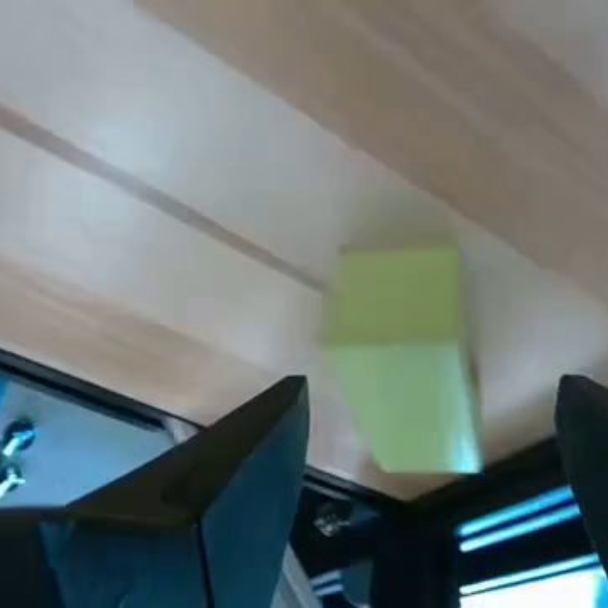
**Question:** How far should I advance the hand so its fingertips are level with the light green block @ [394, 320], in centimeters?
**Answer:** The light green block @ [394, 320] is 1.8 cm ahead.

